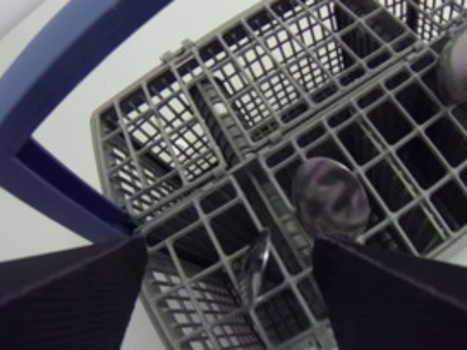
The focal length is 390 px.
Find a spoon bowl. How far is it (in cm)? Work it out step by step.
Position in the image: (330, 193)
Endpoints: (292, 199), (368, 199)
Size in pixels = 368 - 292 = 76 px
Real size ≈ 2.6 cm
Depth = focal length * real size / size in pixels = 390 * 2.6 / 76 = 13.3 cm
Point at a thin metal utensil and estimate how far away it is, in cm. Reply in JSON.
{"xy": [258, 273], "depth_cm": 13.3}
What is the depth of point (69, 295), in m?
0.06
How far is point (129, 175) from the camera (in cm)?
18.1
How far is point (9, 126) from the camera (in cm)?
8.0
